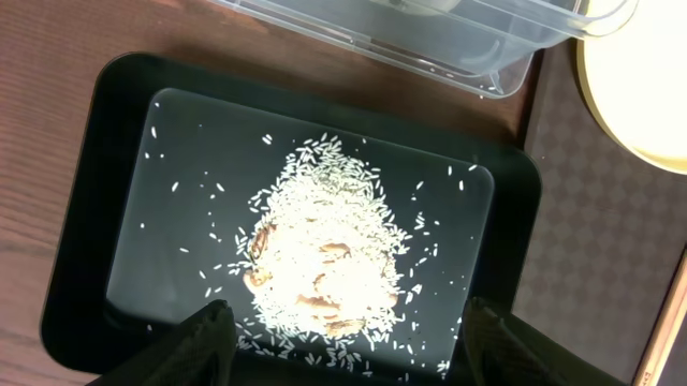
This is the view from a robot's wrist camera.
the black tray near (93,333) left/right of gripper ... Left
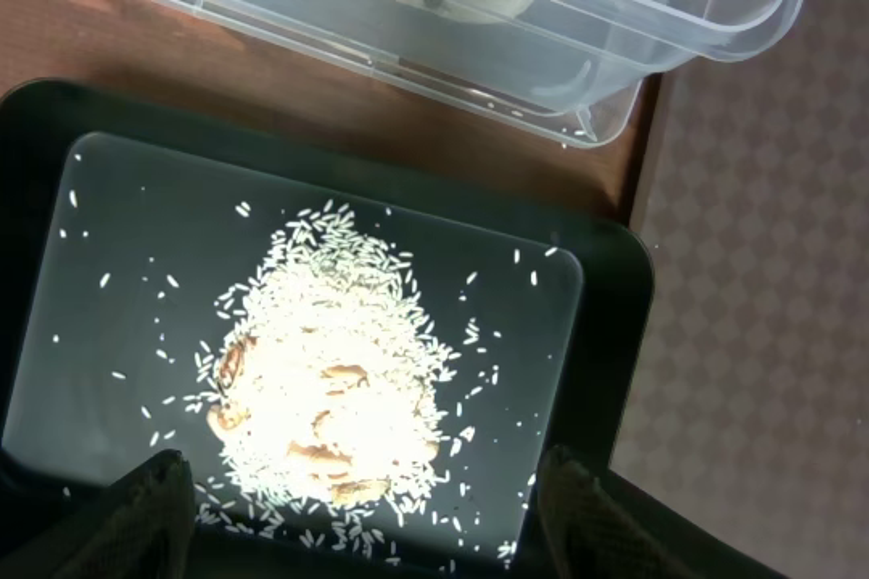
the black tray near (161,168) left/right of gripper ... Left
